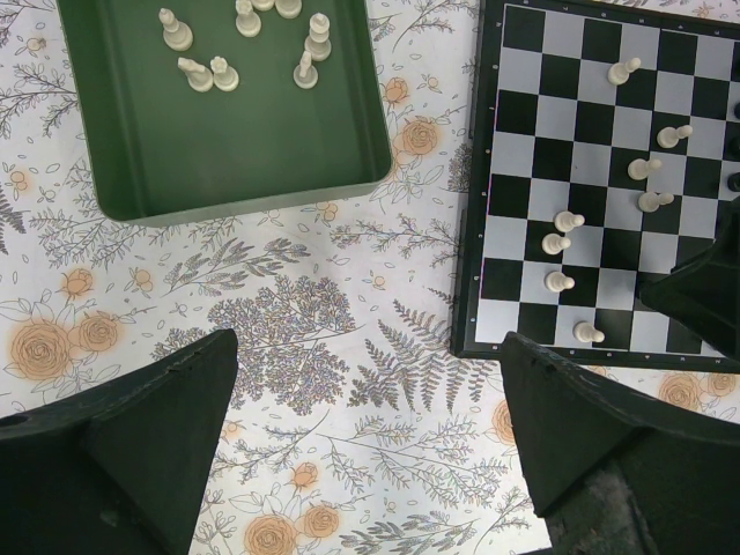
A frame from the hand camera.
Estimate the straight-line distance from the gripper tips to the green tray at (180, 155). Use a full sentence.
The distance separating the green tray from the fingertips is 0.251 m.
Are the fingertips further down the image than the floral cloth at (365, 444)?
No.
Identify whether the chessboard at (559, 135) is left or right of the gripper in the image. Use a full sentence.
In this image, the chessboard sits on the gripper's right.
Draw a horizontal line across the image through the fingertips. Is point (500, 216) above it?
Yes.
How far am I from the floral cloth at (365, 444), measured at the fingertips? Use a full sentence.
Right now, the floral cloth is 0.231 m from the gripper tips.
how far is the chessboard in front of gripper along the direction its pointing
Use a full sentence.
Looking down the gripper's axis, the fingertips are behind the chessboard by 0.227 m.
